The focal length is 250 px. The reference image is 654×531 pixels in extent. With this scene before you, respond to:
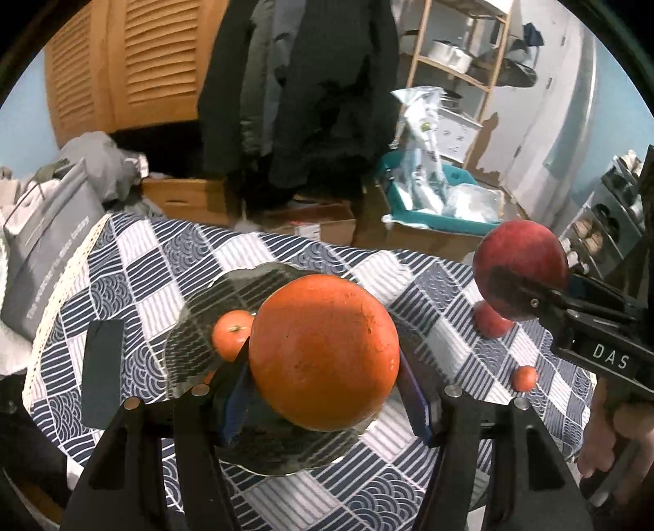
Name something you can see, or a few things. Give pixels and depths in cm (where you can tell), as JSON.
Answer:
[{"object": "small orange", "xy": [525, 378], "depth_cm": 28.0}, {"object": "grey bag", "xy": [49, 253]}, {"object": "glass plate", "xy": [196, 327]}]

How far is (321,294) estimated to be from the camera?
0.289 ft

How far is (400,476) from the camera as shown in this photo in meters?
0.200

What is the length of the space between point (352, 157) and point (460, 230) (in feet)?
1.113

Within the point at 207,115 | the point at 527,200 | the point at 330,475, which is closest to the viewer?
the point at 330,475

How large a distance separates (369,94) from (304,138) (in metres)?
0.192

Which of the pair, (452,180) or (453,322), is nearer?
(453,322)

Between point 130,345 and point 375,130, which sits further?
point 375,130

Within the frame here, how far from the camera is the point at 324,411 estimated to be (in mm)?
79

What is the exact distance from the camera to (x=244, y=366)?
8.6cm

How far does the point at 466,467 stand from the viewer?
40 mm

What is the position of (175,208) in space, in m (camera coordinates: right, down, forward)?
(-0.525, -0.236, 0.745)

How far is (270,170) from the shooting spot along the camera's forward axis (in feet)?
1.740

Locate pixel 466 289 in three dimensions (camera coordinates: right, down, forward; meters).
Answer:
(0.244, 0.024, 0.384)

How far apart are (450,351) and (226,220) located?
0.771 m

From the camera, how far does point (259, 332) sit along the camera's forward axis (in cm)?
8.5

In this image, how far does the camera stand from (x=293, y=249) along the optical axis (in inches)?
14.65

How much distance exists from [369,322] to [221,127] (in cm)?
57.9
